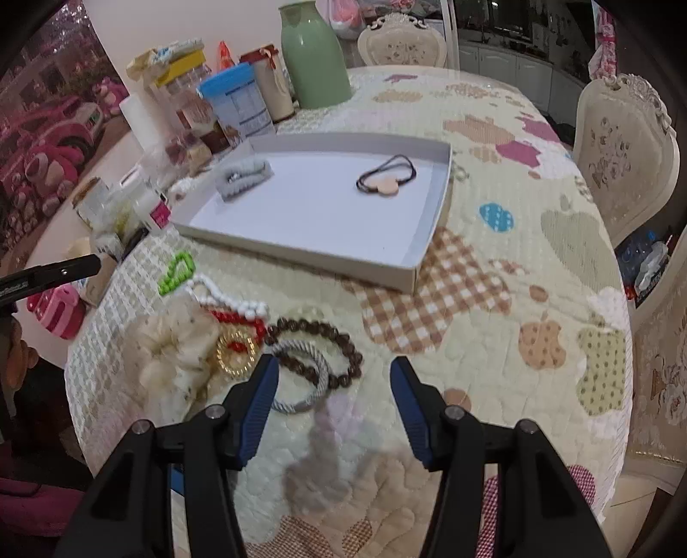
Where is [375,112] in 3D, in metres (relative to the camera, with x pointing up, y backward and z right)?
(0.351, -0.416, 0.087)

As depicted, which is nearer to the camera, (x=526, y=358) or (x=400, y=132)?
(x=526, y=358)

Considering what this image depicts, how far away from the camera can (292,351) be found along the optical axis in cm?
20.7

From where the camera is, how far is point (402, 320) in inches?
7.84

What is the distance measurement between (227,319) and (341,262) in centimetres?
11.9

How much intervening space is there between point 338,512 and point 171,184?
22.83 inches

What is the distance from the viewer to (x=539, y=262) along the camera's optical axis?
19.1cm

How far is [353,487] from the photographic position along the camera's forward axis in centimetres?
14.3

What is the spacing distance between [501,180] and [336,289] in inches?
9.87

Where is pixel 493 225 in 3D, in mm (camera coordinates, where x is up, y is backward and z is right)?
(70, -225, 166)

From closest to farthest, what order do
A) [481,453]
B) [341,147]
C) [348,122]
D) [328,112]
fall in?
[481,453] < [341,147] < [348,122] < [328,112]

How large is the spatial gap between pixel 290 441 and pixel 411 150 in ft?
1.14

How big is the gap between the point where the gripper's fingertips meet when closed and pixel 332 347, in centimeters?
7.2

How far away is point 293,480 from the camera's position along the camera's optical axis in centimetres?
15.2

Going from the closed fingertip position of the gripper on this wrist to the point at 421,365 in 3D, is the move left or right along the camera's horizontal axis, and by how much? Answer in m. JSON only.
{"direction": "right", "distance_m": 0.064}

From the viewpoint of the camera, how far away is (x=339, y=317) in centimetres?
21.3

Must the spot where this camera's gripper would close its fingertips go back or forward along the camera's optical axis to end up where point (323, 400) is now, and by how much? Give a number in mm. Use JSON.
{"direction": "forward", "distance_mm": 52}

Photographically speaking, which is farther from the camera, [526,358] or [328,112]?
[328,112]

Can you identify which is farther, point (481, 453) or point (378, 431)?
point (378, 431)

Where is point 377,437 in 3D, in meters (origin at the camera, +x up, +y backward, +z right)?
(-0.098, -0.159, 0.031)

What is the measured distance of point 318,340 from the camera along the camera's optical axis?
207mm

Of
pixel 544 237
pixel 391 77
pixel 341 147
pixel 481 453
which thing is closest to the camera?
pixel 481 453

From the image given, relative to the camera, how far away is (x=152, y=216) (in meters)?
0.34

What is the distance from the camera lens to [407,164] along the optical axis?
0.974 feet

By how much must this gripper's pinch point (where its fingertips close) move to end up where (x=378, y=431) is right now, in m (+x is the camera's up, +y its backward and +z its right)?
(-0.058, -0.032, 0.031)

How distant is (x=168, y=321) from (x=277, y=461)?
0.518 ft

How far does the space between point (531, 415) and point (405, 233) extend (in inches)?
7.70
